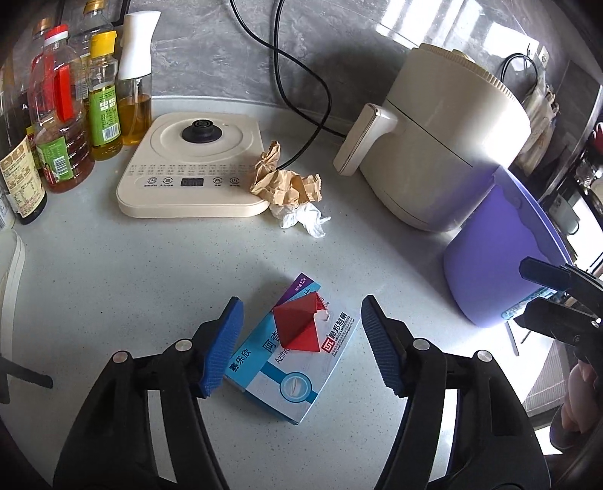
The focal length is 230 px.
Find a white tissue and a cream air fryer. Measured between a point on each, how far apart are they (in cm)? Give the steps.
White tissue: pixel (304, 213), depth ≈ 24.2 cm
Cream air fryer: pixel (428, 150), depth ≈ 24.0 cm
Offset in the image plane ≈ 17.4 cm
Depth offset = 24.2 − 24.0 = 0.2 cm
Distance = √(offset in the image plane² + depth offset²) = √(17.4² + 0.2²) = 17.4 cm
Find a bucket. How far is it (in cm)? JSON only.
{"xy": [490, 233], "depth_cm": 20.2}
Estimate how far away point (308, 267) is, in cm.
22.5
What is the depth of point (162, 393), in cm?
5.0
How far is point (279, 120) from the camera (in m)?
0.363
